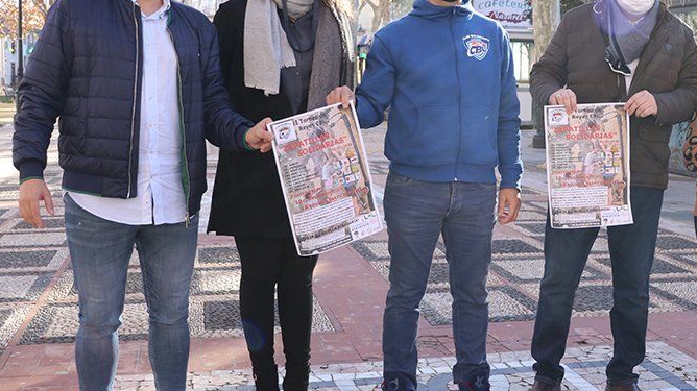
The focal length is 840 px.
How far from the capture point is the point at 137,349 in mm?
4673

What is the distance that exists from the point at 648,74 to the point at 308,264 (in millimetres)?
1674

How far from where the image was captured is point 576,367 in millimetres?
4294

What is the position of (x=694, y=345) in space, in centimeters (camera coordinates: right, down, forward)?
(198, 86, 470)

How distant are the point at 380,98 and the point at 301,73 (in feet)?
1.16

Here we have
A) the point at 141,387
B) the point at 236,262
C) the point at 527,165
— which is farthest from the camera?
the point at 527,165

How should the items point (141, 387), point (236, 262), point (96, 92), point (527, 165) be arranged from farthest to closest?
point (527, 165) > point (236, 262) > point (141, 387) > point (96, 92)

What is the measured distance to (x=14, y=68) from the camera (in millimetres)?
72889

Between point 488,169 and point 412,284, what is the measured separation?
59 centimetres

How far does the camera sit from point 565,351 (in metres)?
4.15

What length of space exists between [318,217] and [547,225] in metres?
1.14

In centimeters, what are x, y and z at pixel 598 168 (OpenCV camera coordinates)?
(106, -12, 351)

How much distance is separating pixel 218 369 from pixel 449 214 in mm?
1572

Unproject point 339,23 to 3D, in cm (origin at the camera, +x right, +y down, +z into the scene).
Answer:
(-3, -69, 339)

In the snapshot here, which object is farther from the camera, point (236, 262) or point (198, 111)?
point (236, 262)

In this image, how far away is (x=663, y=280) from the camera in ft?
20.8

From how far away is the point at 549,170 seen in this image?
3.50 metres

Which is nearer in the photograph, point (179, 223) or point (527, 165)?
point (179, 223)

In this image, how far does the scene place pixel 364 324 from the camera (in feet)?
17.0

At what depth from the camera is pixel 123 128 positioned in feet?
9.98

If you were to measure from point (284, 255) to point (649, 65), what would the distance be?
5.79 ft

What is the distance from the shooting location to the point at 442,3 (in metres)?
3.44
